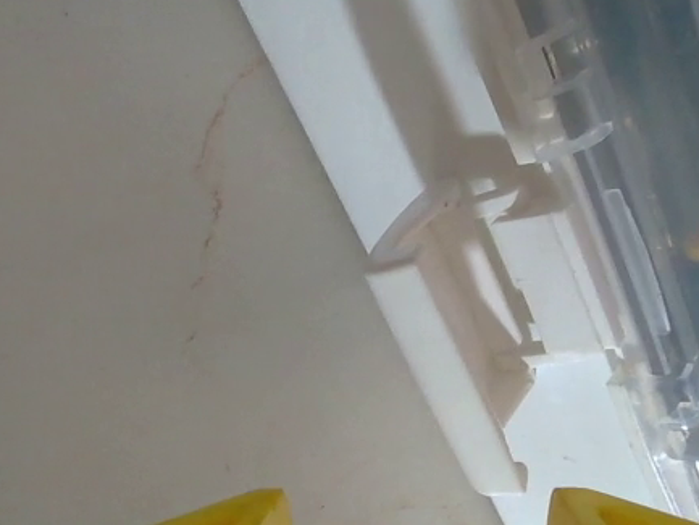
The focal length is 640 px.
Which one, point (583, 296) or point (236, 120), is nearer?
point (583, 296)

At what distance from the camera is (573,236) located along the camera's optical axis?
11.8cm

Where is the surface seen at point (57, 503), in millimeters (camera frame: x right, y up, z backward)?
(-54, -45, -121)

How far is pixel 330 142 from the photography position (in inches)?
6.56

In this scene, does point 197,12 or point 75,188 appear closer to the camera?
point 75,188

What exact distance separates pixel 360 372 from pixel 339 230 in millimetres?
38

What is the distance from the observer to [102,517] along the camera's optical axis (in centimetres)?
12.6

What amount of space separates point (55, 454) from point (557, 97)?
11.4 cm

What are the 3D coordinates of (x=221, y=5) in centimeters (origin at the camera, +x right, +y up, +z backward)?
(-3.0, 6.1, -15.6)

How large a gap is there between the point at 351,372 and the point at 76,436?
0.07 m

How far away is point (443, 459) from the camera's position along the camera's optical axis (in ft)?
0.61

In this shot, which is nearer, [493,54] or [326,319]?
[493,54]

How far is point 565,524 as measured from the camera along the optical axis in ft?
0.26

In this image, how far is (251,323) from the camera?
0.497ft

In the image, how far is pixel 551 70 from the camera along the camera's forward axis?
11.3 cm

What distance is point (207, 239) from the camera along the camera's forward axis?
5.78 inches

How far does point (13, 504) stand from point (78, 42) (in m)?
0.09

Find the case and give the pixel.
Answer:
(651, 220)
